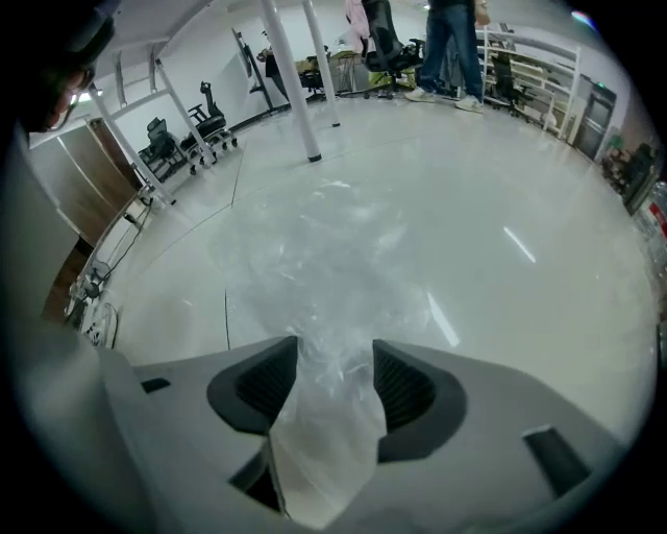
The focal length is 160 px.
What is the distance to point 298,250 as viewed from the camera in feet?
0.59

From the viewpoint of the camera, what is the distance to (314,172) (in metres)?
0.28

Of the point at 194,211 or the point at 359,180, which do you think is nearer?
the point at 359,180

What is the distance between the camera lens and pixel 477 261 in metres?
0.12

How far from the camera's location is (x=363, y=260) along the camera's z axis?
154 millimetres

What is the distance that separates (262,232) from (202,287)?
0.12 m

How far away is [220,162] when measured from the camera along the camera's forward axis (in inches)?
23.32

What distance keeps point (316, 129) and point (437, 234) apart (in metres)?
0.62

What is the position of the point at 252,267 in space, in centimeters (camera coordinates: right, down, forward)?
(-10.2, 0.4, 18.0)

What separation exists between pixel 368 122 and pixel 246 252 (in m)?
0.61

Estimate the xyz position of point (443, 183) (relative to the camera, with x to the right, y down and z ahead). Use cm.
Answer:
(16.3, -12.4, 19.5)

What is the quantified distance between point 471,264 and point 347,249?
0.13 metres

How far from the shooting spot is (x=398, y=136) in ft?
1.07

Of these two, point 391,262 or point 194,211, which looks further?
point 194,211

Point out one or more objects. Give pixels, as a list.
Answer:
- bag [325, 417]

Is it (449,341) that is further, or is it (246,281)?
(246,281)

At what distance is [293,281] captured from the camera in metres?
0.16

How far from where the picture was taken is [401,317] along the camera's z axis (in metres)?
0.12
